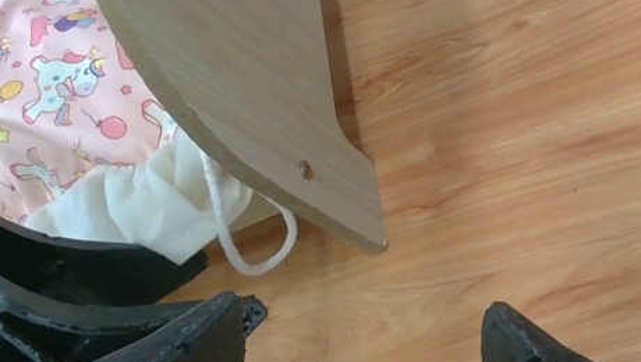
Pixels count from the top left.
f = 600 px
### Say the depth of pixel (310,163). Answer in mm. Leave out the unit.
372

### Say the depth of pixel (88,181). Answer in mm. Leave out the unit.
389

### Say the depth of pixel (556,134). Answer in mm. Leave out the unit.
385

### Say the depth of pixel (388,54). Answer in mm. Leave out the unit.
497

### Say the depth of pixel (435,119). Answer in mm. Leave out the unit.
446

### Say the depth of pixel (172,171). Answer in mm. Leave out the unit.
346

